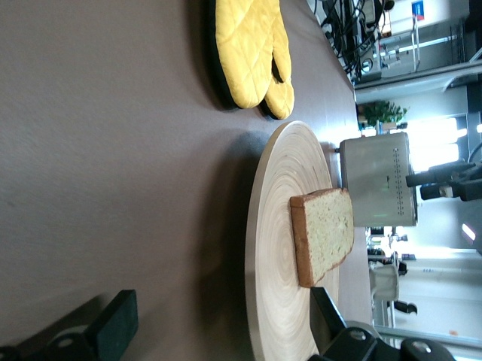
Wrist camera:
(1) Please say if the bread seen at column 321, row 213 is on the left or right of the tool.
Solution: Right
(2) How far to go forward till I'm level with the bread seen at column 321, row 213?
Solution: 24.4 cm
